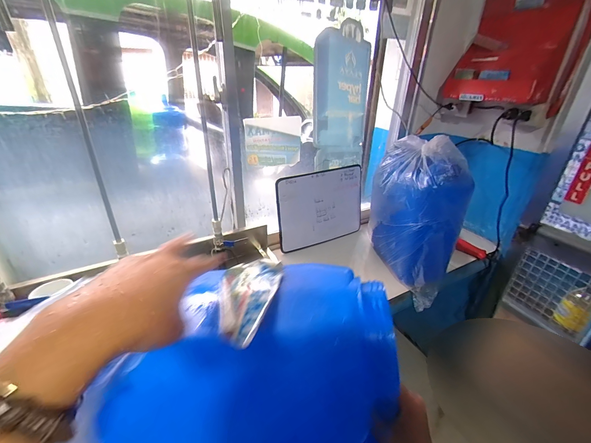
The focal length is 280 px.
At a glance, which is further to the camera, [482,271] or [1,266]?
[482,271]

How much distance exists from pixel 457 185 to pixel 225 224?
74.8 cm

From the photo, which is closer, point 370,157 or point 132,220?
point 132,220

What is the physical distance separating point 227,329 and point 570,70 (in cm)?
120.5

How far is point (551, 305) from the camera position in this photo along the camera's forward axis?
1.80 m

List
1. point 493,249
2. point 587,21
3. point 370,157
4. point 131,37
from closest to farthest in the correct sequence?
point 587,21 < point 493,249 < point 370,157 < point 131,37

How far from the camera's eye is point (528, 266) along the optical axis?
1.82m

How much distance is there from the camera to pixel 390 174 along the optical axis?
906 mm

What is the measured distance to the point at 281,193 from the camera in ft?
3.29

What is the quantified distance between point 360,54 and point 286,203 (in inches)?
21.55

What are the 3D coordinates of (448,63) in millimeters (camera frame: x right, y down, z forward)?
(581, -599, 1071)

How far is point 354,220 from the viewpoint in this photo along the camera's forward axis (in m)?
1.21

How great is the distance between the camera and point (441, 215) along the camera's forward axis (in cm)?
79.3

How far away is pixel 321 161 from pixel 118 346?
0.95 metres

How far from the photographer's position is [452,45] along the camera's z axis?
3.418 ft

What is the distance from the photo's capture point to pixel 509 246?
110.6 centimetres

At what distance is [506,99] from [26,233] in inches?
59.50

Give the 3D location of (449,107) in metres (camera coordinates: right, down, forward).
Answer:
(0.622, -0.460, 1.145)

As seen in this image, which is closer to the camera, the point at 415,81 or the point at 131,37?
the point at 415,81

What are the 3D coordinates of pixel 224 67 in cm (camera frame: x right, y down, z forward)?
(-19.4, -42.0, 76.8)

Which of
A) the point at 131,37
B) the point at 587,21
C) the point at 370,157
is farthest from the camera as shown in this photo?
the point at 131,37

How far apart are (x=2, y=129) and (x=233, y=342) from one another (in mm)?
785

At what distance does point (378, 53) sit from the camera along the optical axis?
1235 mm
